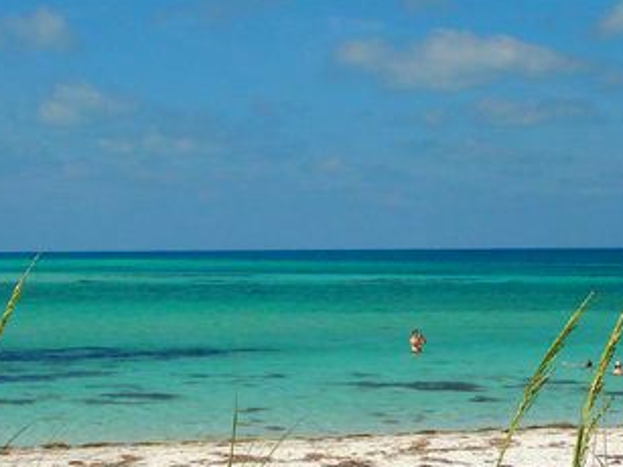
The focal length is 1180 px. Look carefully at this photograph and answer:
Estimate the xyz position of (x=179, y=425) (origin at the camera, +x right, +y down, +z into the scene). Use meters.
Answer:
(-2.49, 3.63, 22.32)

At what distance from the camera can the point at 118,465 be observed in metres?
16.5

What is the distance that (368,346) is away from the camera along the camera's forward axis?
39.8 metres

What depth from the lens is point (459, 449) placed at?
59.8ft

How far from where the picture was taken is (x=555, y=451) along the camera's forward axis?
1755cm

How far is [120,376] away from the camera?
99.2 ft

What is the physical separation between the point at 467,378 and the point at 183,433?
10.9 metres

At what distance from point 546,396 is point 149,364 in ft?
39.2

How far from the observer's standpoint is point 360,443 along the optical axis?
19.4 metres

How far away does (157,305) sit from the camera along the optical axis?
64728 mm

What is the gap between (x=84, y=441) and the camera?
20.5 meters

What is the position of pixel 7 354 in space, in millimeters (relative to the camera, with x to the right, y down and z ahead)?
(-9502, 3772, 36813)

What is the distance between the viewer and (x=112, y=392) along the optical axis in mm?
26975

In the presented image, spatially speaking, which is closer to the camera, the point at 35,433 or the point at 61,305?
the point at 35,433

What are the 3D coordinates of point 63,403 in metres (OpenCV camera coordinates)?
(-5.33, 3.65, 25.40)

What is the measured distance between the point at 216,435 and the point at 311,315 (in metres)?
35.5

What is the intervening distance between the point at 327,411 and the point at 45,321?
29.7 metres

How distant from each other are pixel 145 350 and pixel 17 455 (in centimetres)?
1934

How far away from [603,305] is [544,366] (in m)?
65.8
